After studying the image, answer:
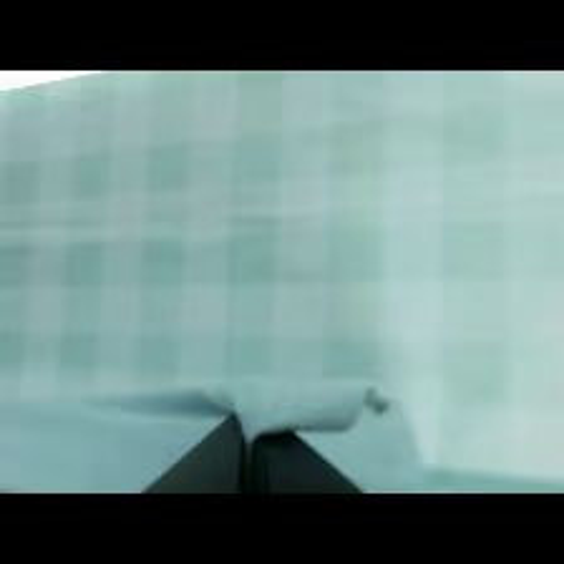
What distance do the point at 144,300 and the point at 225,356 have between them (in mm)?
87

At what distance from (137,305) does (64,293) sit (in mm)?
77

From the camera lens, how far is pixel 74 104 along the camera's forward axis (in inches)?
20.77

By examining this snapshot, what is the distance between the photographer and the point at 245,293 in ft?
1.457

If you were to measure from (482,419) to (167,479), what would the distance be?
0.286m

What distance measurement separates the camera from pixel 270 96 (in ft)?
1.514

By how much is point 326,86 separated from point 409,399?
0.803ft

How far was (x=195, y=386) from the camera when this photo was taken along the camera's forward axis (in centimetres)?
45.1

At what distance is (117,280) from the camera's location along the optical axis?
0.490 m

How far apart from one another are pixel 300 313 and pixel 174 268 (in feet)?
0.375

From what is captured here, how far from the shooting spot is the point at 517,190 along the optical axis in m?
0.383

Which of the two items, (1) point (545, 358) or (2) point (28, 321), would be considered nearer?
(1) point (545, 358)

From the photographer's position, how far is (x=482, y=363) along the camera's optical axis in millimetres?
373

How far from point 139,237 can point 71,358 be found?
0.394 ft

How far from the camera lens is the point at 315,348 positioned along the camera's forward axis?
1.369 ft

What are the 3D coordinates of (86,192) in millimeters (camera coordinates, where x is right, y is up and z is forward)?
(-140, 108, 513)

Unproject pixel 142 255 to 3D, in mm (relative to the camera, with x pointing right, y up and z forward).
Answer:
(-86, 49, 483)

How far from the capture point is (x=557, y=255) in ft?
1.209

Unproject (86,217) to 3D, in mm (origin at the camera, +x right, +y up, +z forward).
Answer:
(-139, 85, 509)
